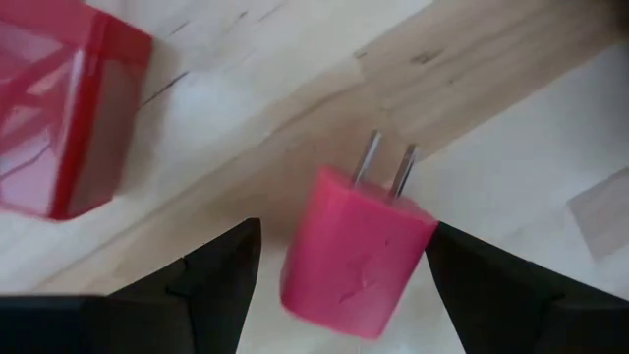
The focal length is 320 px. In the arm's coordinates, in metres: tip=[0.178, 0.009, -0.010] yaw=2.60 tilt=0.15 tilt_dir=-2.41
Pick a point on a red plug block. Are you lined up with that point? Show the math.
Red plug block: at (355, 250)
Going straight down, the gripper lands at: (346, 232)
Gap right in the image ≈ -0.001 m
Gap up in the image ≈ 0.004 m
Image right, in the arm's axes = (cos(yaw), sin(yaw)) = (cos(2.60), sin(2.60)) = (-0.857, 0.516)
Image up, in the arm's axes = (-sin(yaw), cos(yaw)) = (-0.516, -0.857)
Move = gap right · image right + gap up · image up = -0.001 · (-0.857, 0.516) + 0.004 · (-0.516, -0.857) = (-0.001, -0.004) m
Goal = tip + move = (0.178, 0.009) + (-0.001, -0.004) = (0.177, 0.005) m
Distance to move = √((-0.001)² + (-0.004)²) = 0.004 m
Lined up (within 0.02 m)? 0.004 < 0.02, so yes
